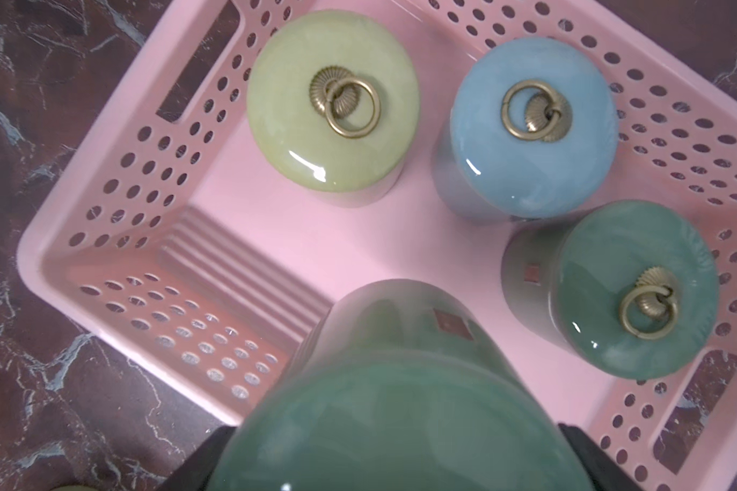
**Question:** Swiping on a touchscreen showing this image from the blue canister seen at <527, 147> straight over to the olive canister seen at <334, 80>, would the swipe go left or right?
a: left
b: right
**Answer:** a

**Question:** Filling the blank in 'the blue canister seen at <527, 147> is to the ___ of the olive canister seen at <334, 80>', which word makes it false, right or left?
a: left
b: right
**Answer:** a

